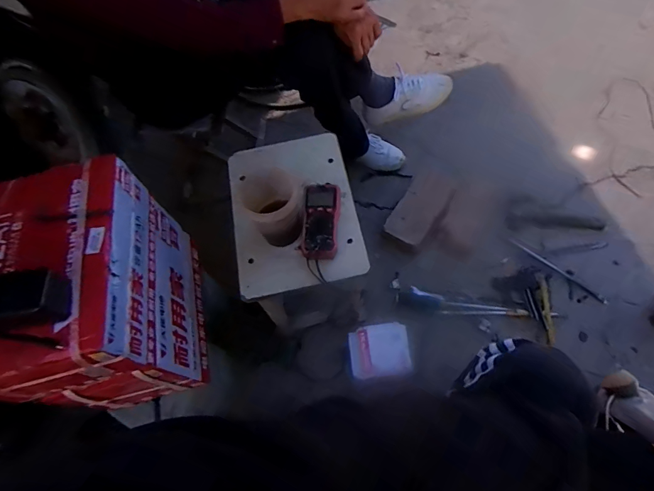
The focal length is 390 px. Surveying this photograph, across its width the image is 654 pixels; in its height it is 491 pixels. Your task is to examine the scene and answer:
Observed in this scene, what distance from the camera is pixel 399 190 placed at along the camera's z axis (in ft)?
3.884

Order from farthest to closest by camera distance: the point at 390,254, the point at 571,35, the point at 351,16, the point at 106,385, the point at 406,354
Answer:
the point at 571,35 → the point at 390,254 → the point at 406,354 → the point at 351,16 → the point at 106,385

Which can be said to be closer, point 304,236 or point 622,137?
point 304,236

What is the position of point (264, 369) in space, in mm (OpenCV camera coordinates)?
(-153, 306, 965)

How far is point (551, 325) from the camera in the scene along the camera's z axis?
0.920 metres

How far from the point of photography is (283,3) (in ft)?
2.373

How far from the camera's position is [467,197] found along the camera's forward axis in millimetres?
1049

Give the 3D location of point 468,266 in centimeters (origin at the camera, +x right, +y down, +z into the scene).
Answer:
(36.7, 5.4, 100.4)

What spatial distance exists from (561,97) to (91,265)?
4.563 feet

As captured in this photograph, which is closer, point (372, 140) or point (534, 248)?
point (534, 248)

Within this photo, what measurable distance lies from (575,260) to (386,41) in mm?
1053

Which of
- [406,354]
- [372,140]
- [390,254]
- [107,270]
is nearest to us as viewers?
[107,270]

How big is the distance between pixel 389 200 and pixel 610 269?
60.3cm

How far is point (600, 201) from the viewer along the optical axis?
106.3 centimetres

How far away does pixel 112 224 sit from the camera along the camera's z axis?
1.826 ft

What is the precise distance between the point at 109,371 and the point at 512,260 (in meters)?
0.904

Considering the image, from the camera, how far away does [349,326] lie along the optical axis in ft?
3.174

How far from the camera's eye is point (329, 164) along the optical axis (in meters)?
0.801

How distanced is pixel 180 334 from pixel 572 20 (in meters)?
1.619

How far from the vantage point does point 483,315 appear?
0.959m

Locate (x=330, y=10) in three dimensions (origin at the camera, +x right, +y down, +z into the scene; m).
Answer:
(0.006, -0.435, 0.729)

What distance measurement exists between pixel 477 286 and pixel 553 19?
3.589 ft

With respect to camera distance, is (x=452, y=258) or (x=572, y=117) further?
(x=572, y=117)
